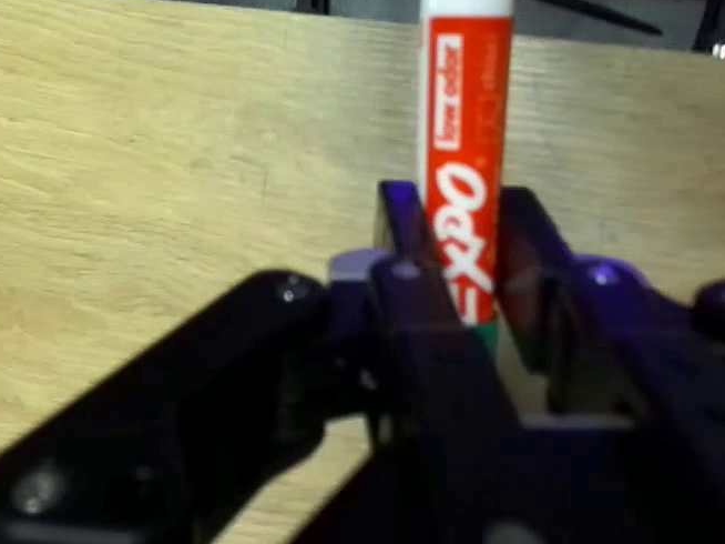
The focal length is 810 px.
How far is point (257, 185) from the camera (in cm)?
37.5
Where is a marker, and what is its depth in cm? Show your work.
Location: (467, 106)
Edge pixels: (425, 126), (505, 130)
Apparent size = √((505 - 425)² + (130 - 126)²) = 80 px
Physical size ≈ 1.6 cm
Distance from the camera = focal length × physical size / apparent size = 810 × 1.6 / 80 = 16.2 cm
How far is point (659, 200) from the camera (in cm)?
33.6
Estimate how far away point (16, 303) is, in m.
0.405
